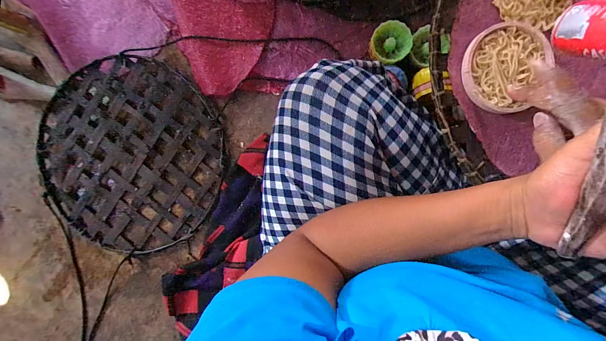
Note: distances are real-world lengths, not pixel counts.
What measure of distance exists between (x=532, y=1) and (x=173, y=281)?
657mm

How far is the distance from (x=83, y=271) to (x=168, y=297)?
15.9 centimetres

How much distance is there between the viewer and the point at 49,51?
52.1 centimetres

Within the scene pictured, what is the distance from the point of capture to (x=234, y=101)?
0.53 m

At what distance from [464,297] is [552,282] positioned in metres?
0.23

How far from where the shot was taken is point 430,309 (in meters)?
0.21

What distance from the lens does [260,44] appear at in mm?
515

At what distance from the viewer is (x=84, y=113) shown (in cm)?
54.6

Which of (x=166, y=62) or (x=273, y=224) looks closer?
(x=273, y=224)

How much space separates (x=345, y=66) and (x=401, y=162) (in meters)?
0.13

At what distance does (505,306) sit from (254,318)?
19.8cm

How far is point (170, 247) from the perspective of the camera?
0.57 metres

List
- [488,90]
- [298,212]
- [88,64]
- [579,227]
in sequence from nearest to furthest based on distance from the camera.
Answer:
1. [579,227]
2. [488,90]
3. [298,212]
4. [88,64]

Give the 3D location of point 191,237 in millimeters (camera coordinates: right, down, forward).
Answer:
(-214, 129, 552)

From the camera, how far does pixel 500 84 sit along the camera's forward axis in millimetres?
288

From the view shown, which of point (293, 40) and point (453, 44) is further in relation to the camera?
point (293, 40)

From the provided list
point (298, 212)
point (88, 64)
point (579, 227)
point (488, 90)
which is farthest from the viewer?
point (88, 64)

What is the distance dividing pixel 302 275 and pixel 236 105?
0.37 meters

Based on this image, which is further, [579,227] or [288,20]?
[288,20]

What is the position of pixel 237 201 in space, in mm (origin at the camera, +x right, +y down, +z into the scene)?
(-123, 58, 537)

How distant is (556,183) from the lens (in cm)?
19.3

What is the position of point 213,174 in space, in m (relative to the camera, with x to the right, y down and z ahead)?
(-0.169, 0.007, 0.542)

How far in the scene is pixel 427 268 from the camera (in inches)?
9.95
